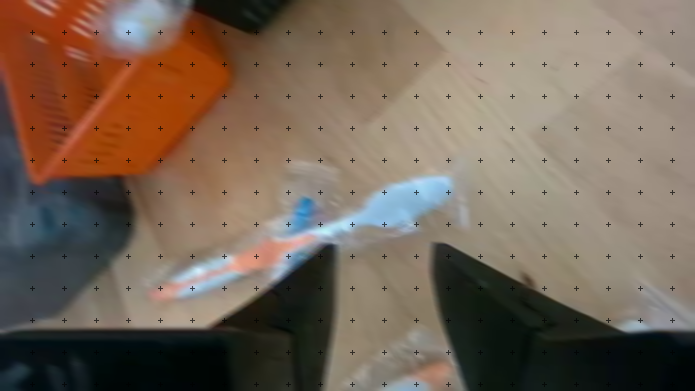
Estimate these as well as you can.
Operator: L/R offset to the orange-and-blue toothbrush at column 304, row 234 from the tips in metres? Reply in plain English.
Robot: Something like 0.031 m to the left.
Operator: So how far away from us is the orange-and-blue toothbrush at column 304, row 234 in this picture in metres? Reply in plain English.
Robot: Looks like 0.160 m.
